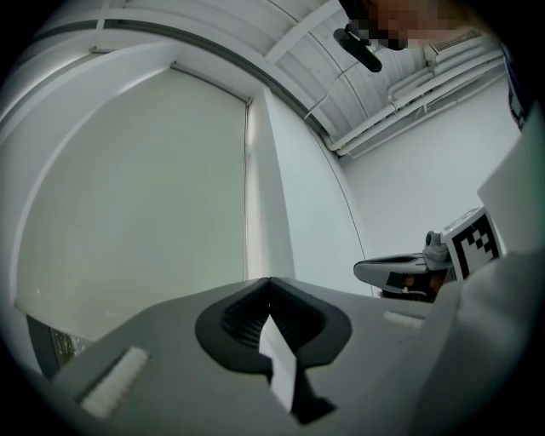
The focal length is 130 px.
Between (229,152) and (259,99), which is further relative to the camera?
(259,99)

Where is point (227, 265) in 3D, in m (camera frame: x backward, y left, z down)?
(-0.377, 0.129, 0.155)

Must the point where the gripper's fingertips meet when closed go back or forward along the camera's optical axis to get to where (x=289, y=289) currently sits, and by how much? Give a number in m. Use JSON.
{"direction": "back", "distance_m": 0.027}

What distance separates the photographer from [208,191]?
0.43 meters

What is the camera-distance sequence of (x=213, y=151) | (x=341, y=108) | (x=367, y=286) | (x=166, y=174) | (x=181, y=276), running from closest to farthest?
(x=181, y=276), (x=166, y=174), (x=213, y=151), (x=367, y=286), (x=341, y=108)

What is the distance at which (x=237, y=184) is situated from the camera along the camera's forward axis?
0.53m

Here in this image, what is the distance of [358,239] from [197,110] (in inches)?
50.90

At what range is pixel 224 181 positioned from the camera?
488 mm

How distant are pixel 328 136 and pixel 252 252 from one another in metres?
1.77

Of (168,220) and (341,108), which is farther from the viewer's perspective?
(341,108)

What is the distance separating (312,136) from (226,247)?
48.98 inches

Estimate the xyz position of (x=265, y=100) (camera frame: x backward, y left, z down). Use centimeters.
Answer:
(-66.4, 2.5, -74.1)

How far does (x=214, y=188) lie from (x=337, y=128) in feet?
6.34

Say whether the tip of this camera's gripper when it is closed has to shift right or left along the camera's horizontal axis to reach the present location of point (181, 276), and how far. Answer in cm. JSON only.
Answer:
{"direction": "left", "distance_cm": 23.5}

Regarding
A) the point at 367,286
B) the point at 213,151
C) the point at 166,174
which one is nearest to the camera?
the point at 166,174

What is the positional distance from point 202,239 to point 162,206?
153mm

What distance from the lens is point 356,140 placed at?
4.455ft

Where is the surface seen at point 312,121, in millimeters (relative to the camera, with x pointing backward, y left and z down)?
(-1399, -567, -1227)

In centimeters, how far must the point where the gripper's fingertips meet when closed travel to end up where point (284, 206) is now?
26.4

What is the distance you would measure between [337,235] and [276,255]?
0.35 meters

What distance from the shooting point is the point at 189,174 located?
39.6cm

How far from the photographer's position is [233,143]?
2.016 feet

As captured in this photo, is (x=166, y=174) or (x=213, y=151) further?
(x=213, y=151)

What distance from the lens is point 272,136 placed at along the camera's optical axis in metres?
0.49

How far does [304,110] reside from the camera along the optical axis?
4.093 feet

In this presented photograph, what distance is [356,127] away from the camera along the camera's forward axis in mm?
1192

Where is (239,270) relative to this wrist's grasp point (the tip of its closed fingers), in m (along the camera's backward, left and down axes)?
(-0.287, 0.105, 0.126)
